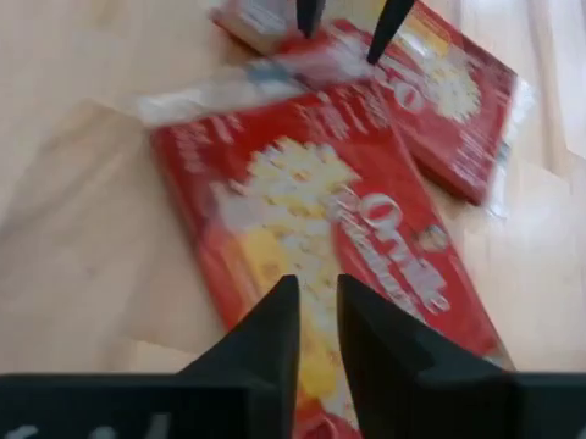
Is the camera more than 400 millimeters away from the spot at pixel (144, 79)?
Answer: no
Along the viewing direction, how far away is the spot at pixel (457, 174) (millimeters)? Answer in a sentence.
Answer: From where the picture was taken, the spot at pixel (457, 174) is about 208 millimeters away.
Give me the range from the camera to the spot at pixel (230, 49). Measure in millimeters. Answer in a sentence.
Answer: In camera coordinates, the spot at pixel (230, 49) has a depth of 177 millimeters.
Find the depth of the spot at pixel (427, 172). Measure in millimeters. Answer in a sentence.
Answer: Along the camera's viewing axis, the spot at pixel (427, 172) is 202 millimeters out.
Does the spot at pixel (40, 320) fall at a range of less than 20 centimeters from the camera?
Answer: yes
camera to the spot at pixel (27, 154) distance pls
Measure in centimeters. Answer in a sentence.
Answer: The spot at pixel (27, 154) lies at roughly 12.9 centimeters from the camera.
